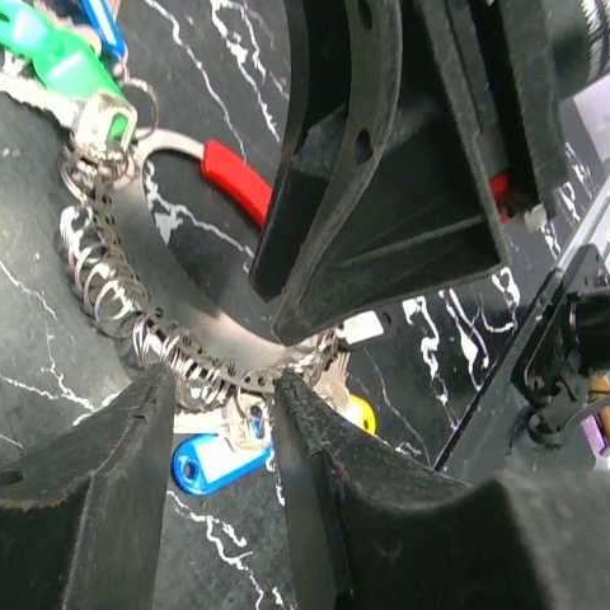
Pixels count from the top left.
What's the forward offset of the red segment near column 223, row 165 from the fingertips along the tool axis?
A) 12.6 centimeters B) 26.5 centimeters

A) 12.6 centimeters

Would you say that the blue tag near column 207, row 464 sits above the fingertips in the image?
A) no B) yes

A) no

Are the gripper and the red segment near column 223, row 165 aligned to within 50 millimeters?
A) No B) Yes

B) Yes

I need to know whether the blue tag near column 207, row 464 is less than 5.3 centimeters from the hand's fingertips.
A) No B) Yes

A) No

